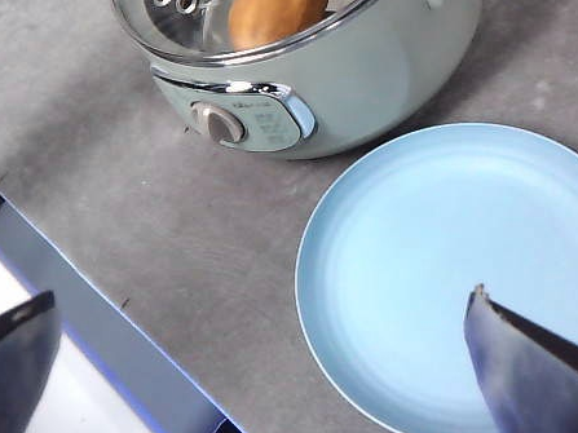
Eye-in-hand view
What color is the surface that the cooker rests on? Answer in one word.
Grey
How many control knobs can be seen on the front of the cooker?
One knob
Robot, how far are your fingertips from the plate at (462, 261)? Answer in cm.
It's 26.7 centimetres.
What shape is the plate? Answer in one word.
Round
